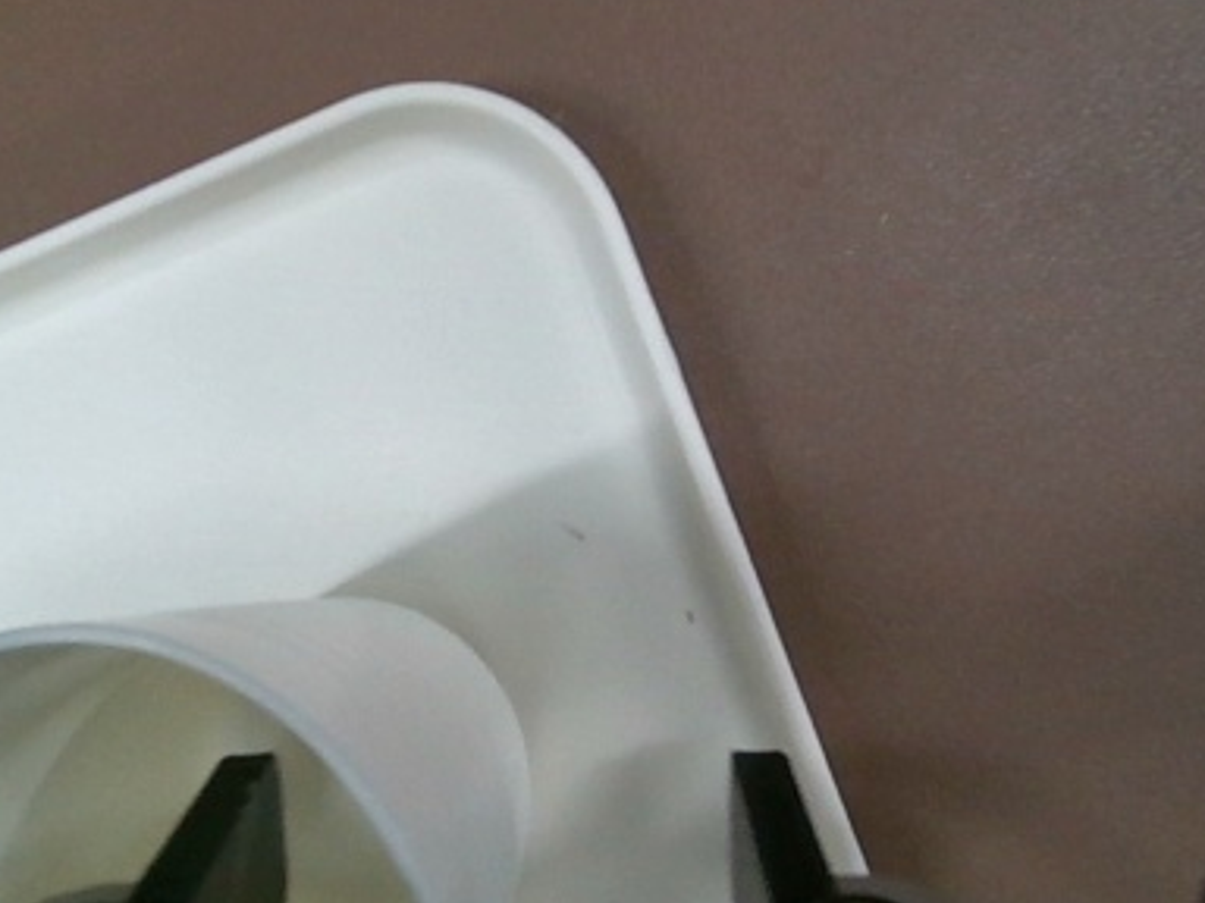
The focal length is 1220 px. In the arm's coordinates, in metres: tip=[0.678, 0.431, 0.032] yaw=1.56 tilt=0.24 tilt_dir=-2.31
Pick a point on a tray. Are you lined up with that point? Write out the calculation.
Tray: at (346, 359)
Spot straight below the gripper: (502, 803)
Offset right in the picture: about -0.033 m
Offset up in the picture: about 0.063 m
Picture right, in the arm's axes = (cos(yaw), sin(yaw)) = (cos(1.56), sin(1.56)) = (0.011, 1.000)
Picture up, in the arm's axes = (-sin(yaw), cos(yaw)) = (-1.000, 0.011)
Move = offset right * picture right + offset up * picture up = -0.033 * (0.011, 1.000) + 0.063 * (-1.000, 0.011) = (-0.063, -0.032) m
Goal = tip + move = (0.678, 0.431) + (-0.063, -0.032) = (0.615, 0.399) m
Length of the move = sqrt((-0.063)^2 + (-0.032)^2) = 0.071 m
Lined up (within 0.02 m)? 0.071 >= 0.02, so no
